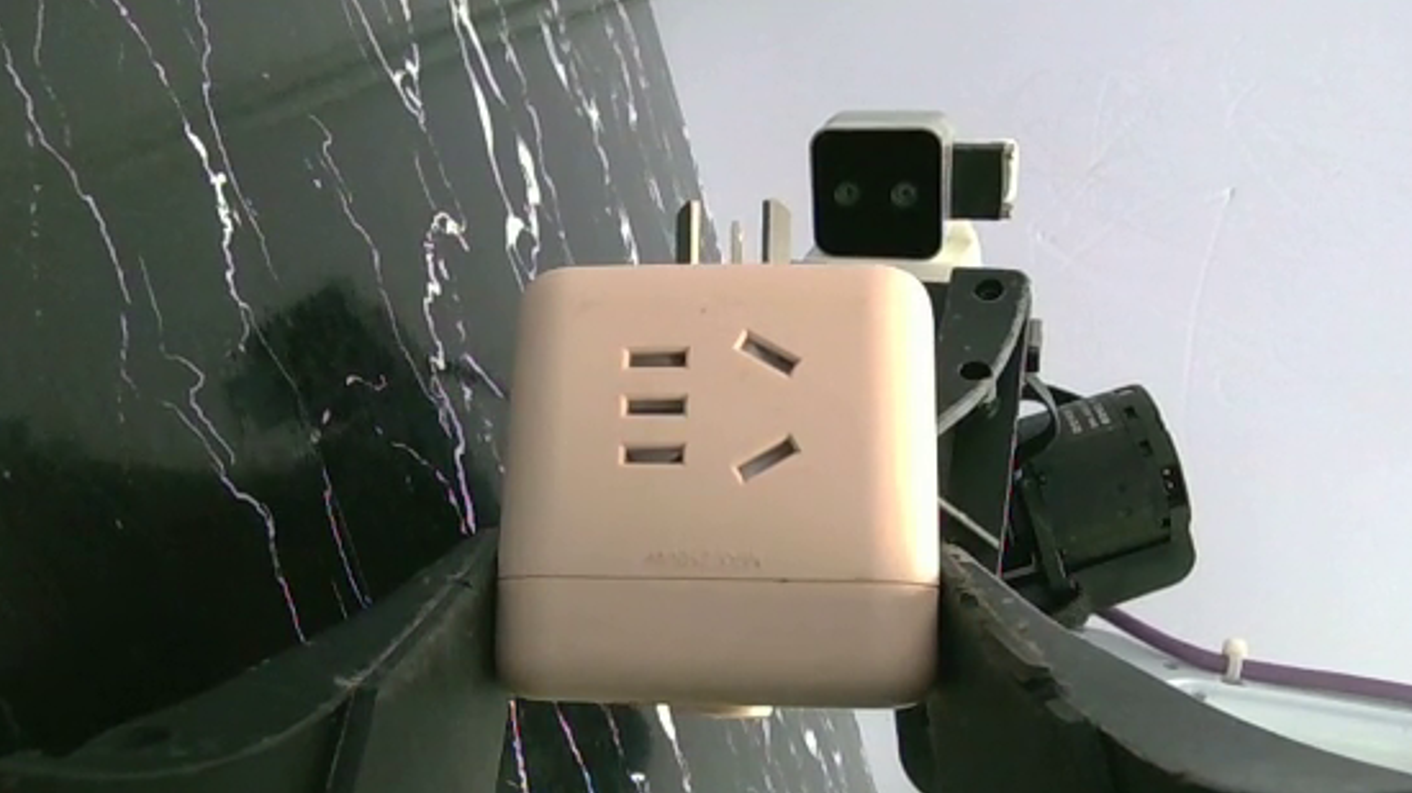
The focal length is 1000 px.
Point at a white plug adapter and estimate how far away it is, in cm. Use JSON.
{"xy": [717, 537], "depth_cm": 12.5}
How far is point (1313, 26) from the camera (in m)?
0.623
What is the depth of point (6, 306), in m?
0.109
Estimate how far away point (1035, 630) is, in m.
0.108
